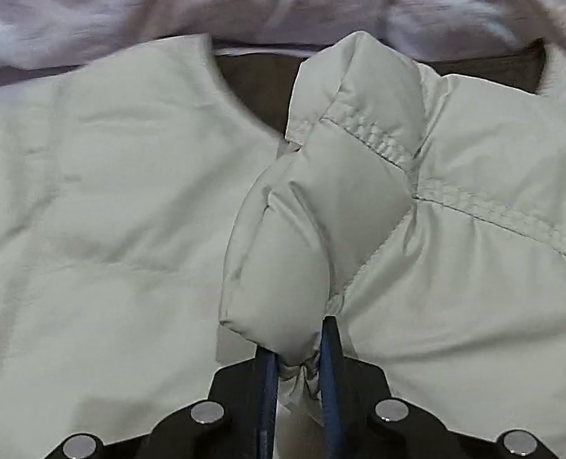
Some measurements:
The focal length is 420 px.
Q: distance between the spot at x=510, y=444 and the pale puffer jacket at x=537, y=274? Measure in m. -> Approx. 0.096 m.
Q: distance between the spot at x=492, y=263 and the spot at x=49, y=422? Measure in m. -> Approx. 0.177 m.
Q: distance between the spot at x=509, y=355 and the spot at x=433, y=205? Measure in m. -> Approx. 0.067 m.
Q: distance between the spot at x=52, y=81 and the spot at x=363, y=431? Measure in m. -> Approx. 0.260 m.
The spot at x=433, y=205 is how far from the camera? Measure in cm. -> Approx. 16.1 cm.
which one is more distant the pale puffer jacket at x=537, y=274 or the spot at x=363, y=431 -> The pale puffer jacket at x=537, y=274.
